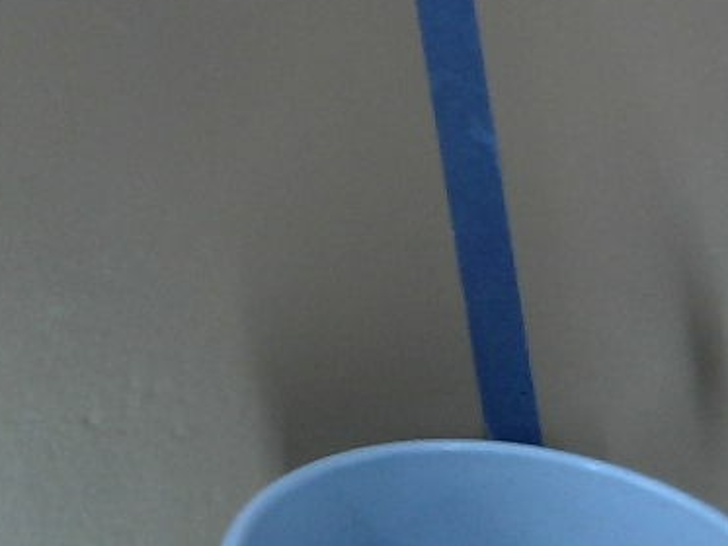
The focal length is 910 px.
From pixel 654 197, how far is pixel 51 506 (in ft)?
0.392

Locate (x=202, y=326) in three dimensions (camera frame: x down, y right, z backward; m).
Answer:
(0.009, -0.028, -0.160)

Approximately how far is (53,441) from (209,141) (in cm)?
5.9

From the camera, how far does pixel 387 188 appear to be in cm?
15.8

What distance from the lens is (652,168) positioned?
0.158 m

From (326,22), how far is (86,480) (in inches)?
3.54

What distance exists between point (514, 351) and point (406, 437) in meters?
0.025

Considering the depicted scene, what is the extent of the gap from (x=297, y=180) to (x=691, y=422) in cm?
8.4

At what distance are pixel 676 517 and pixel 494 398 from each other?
1.45 inches

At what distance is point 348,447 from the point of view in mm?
163

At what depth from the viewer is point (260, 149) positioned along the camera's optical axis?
0.515ft

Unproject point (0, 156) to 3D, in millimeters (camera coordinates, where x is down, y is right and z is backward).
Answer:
(-19, -60, -157)

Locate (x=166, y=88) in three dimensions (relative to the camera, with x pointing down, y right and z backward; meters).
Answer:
(-0.031, -0.033, -0.156)

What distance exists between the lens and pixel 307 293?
160 mm

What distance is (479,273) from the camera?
16.0cm

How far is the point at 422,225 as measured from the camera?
159mm

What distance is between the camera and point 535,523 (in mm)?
149

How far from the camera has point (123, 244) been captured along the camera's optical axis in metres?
0.159
